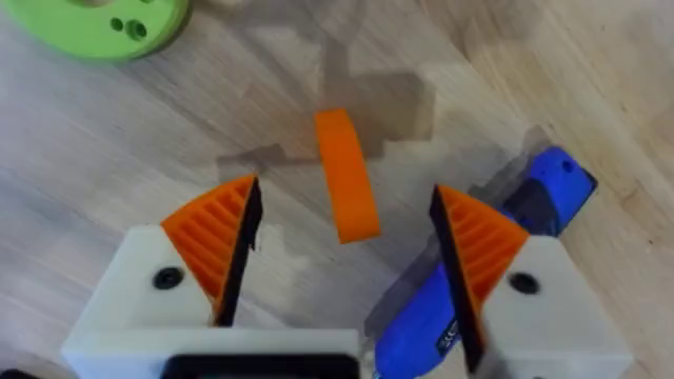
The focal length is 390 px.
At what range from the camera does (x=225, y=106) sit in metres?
0.235

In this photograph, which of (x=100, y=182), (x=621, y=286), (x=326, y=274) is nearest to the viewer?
(x=100, y=182)

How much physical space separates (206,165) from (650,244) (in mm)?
346

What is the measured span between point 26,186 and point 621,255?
43.2 centimetres

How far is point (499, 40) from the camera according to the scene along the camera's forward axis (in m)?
0.238

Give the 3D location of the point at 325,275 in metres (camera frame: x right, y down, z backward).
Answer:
(-0.012, 0.068, -0.287)

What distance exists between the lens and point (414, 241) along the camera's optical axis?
285mm

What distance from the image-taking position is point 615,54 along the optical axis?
0.815 ft

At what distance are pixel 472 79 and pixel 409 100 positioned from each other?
4.2cm

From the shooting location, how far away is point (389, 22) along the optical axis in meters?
0.228

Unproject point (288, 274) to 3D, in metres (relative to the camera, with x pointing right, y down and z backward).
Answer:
(-0.039, 0.066, -0.283)

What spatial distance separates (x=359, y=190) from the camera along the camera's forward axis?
181 mm

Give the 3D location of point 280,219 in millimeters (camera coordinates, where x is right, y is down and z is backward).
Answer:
(-42, 25, -267)

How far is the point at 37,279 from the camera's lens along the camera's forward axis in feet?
0.864

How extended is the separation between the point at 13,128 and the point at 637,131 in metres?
0.405

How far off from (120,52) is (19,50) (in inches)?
2.55

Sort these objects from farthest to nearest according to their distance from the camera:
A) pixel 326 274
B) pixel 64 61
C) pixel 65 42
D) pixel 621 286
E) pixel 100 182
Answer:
1. pixel 621 286
2. pixel 326 274
3. pixel 100 182
4. pixel 64 61
5. pixel 65 42

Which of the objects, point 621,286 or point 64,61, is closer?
point 64,61

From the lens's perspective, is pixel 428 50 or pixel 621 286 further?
pixel 621 286

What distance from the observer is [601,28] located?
0.793 feet

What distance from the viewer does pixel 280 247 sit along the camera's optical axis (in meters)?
0.275

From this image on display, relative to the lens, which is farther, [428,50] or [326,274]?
[326,274]

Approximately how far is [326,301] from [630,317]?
10.53 inches
